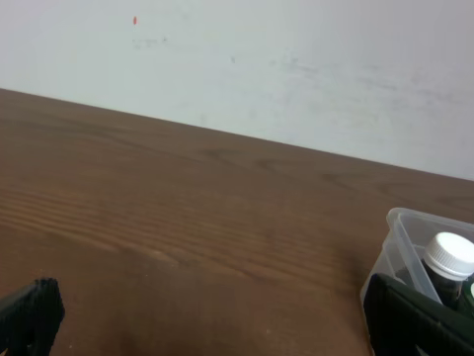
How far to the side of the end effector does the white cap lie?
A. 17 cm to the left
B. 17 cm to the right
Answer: B. 17 cm to the right
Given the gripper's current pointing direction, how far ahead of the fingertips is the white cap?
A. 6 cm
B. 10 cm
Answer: B. 10 cm
